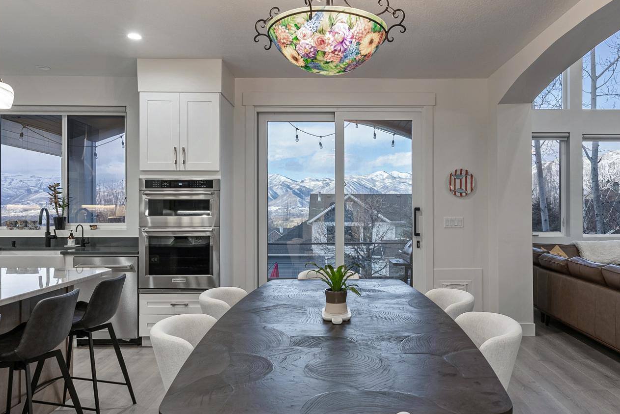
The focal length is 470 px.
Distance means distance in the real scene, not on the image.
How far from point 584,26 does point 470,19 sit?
2.47ft

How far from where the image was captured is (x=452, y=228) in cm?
498

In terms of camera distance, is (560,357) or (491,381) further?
(560,357)

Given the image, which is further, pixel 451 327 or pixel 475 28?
pixel 475 28

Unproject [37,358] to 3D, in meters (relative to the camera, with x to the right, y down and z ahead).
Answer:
(-1.26, 0.71, 2.22)

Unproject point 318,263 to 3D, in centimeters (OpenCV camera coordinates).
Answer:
(10, 63, 516)

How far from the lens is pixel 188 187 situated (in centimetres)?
448

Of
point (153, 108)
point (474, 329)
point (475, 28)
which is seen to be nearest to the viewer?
point (474, 329)

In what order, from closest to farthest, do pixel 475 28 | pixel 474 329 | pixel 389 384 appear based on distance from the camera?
pixel 389 384
pixel 474 329
pixel 475 28

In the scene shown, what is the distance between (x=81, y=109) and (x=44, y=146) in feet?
1.89

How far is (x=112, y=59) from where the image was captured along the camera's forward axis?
14.7 ft

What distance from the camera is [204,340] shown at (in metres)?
1.94

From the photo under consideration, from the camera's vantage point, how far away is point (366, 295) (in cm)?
286

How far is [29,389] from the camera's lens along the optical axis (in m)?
2.18

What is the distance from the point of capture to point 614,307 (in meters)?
3.71

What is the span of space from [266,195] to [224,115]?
990mm

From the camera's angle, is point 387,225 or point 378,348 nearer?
point 378,348

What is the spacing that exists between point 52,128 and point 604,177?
687 centimetres

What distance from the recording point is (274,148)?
5198mm

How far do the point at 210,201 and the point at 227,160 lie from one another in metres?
0.51

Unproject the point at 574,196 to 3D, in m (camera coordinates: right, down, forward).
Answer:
(3.51, -0.13, 6.18)

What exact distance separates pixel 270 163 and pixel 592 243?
3.96 meters

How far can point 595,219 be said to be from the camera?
20.6 feet
